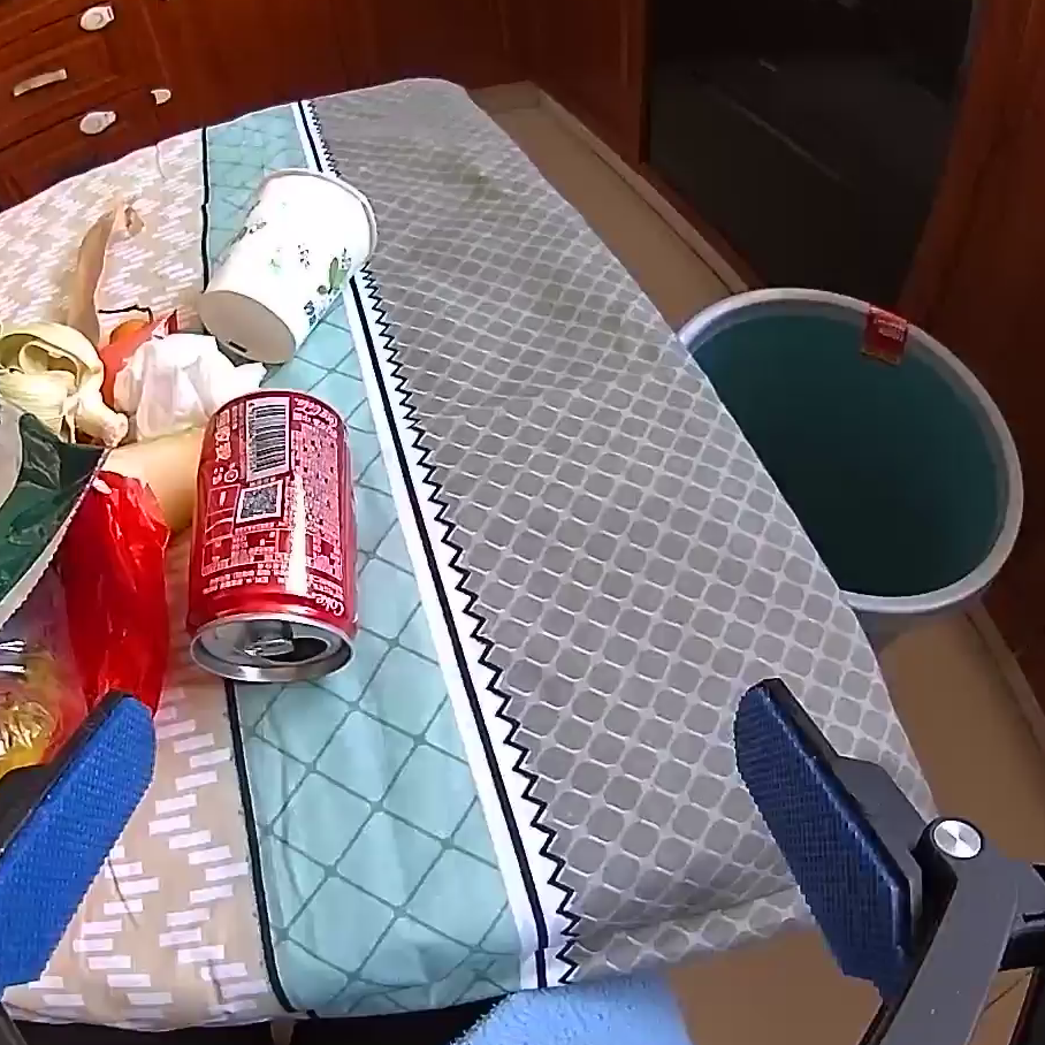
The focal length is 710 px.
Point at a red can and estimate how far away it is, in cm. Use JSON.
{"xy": [276, 536], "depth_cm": 21.4}
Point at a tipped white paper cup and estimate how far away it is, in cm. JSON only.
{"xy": [289, 259], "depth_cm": 30.5}
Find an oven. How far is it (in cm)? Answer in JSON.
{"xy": [800, 18], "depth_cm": 58.8}
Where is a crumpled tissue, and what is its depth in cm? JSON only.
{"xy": [174, 374], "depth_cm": 27.1}
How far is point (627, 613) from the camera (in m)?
0.242
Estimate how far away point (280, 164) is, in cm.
46.3
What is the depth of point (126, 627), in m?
0.223
